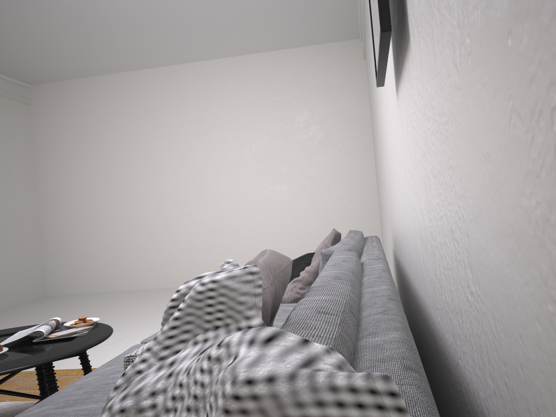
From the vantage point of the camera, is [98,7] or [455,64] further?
[98,7]

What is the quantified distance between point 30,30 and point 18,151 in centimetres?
225

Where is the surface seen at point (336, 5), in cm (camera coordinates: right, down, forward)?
(45, -230, 545)

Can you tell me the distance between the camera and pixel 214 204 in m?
6.90

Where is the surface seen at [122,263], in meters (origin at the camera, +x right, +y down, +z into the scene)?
(-2.58, 0.80, 7.11)

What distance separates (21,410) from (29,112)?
6.00 metres

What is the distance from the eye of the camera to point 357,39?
6.59m

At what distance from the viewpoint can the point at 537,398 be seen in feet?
1.46

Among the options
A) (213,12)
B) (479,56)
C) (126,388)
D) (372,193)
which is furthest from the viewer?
(372,193)

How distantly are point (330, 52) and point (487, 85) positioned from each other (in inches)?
254

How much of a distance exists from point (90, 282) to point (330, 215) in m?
3.73

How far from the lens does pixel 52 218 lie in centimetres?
727

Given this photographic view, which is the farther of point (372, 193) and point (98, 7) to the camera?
point (372, 193)

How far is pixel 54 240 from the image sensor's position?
7.27m

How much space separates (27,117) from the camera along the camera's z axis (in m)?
7.24

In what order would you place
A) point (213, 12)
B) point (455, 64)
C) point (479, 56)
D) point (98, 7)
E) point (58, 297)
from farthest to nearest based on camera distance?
point (58, 297) > point (213, 12) > point (98, 7) > point (455, 64) > point (479, 56)

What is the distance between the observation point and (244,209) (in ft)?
22.4

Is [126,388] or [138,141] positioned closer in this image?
[126,388]

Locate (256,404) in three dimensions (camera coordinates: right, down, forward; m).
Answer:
(-0.04, 0.17, 0.43)

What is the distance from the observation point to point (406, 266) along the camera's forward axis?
208 centimetres

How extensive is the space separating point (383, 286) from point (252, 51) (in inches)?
238

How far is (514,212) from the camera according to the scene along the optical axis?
0.46 meters

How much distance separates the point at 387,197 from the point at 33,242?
233 inches
